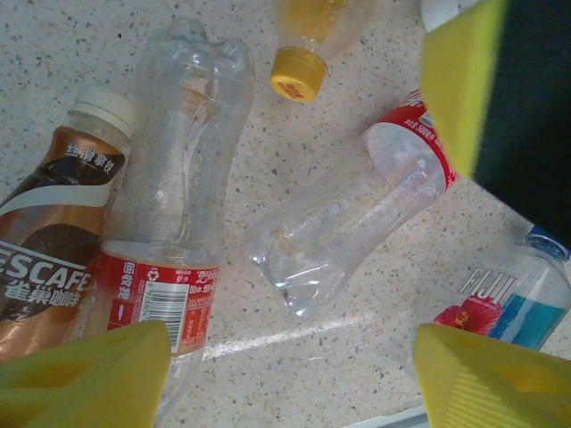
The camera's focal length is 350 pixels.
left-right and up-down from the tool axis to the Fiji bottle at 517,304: Right 15.1 centimeters; down 8.5 centimeters.
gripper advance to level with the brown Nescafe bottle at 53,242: 6.4 centimeters.
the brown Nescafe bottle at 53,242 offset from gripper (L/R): Left 10.8 centimeters.
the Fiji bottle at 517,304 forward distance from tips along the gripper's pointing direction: 11.2 centimeters.
